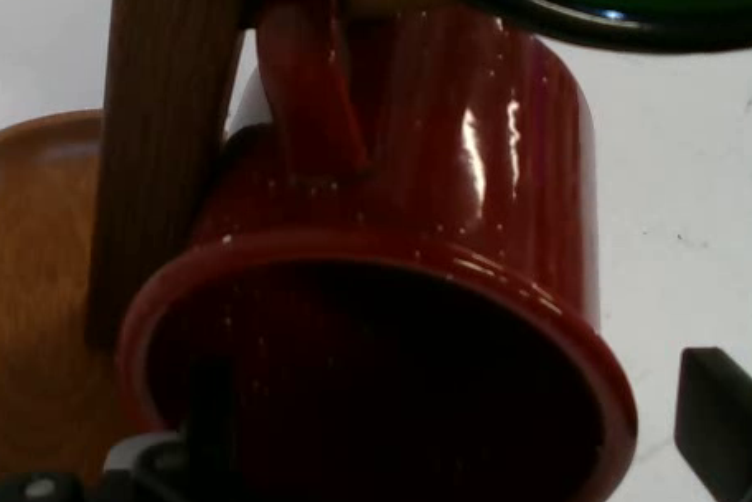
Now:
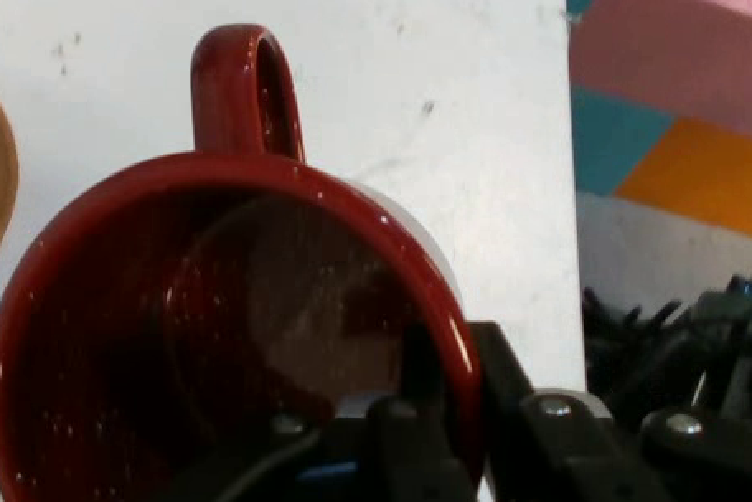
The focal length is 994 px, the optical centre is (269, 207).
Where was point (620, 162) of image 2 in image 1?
out of view
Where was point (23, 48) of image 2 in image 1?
hidden
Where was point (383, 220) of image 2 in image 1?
moved
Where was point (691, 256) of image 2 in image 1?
out of view
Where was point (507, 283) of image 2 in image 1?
out of view
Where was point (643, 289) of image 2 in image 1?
out of view
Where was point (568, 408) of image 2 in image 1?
on the gripper
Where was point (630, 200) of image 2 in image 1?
out of view
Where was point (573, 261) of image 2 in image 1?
out of view
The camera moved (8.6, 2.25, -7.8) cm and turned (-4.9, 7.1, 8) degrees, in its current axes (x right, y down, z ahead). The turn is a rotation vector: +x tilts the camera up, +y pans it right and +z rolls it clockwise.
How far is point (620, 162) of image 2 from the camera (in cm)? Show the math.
Same point in image 1: out of view, so can't triangulate
Depth by eye: about 108.9 cm
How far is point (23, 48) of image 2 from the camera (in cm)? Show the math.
Same point in image 1: hidden, so can't triangulate
Depth by eye: about 42.5 cm
